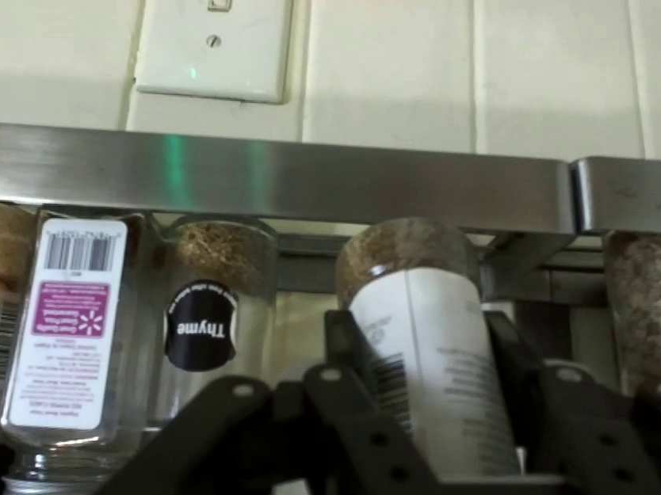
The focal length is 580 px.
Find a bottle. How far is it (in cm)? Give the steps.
Location: (409, 294)
Edge pixels: (371, 363), (488, 340)
Size in the image = sqrt((488 - 371)**2 + (363 - 340)**2) = 119 px
Real size ~ 3.0 cm
Depth = focal length * real size / size in the image = 580 * 3.0 / 119 = 14.6 cm
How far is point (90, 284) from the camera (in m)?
0.195
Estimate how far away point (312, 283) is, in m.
0.252
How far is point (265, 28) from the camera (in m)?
0.283
